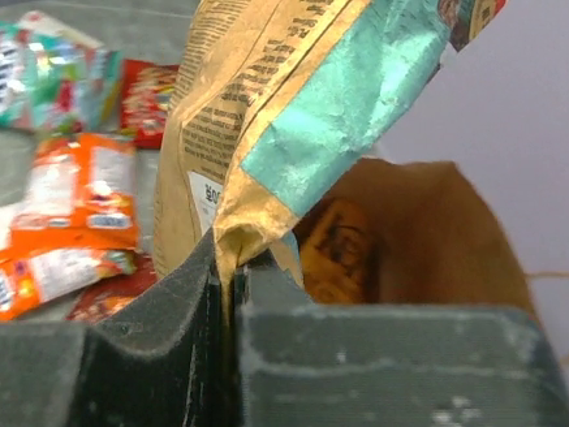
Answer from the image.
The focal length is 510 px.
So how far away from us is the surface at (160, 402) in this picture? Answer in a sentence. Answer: In camera coordinates, the surface at (160, 402) has a depth of 0.052 m.
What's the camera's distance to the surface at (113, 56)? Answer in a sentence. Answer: From where the picture was taken, the surface at (113, 56) is about 0.637 m away.
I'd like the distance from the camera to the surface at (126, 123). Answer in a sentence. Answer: Along the camera's viewing axis, the surface at (126, 123) is 0.657 m out.
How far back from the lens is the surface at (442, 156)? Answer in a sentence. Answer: The range from the camera to the surface at (442, 156) is 0.714 m.
